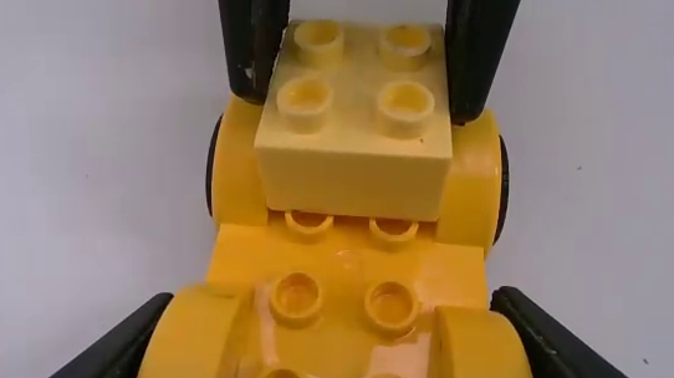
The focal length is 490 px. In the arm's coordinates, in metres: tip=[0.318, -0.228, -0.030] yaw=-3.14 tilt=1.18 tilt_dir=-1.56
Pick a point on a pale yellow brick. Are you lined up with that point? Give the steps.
Pale yellow brick: at (357, 182)
Where the gripper would land if lowered vertically: (337, 317)
Offset right in the picture: about 0.004 m
Offset up in the picture: about 0.015 m
Picture right, in the arm's axes = (cos(yaw), sin(yaw)) = (cos(-3.14), sin(-3.14)) = (-1.000, -0.002)
Picture up, in the arm's axes = (-sin(yaw), cos(yaw)) = (0.002, -1.000)
Move = offset right * picture right + offset up * picture up = 0.004 * (-1.000, -0.002) + 0.015 * (0.002, -1.000) = (-0.004, -0.015) m
Target = tip + move = (0.318, -0.228) + (-0.004, -0.015) = (0.314, -0.243) m
Length of the move = sqrt((-0.004)^2 + (-0.015)^2) = 0.016 m
Lined up (within 0.02 m)? 0.016 < 0.02, so yes
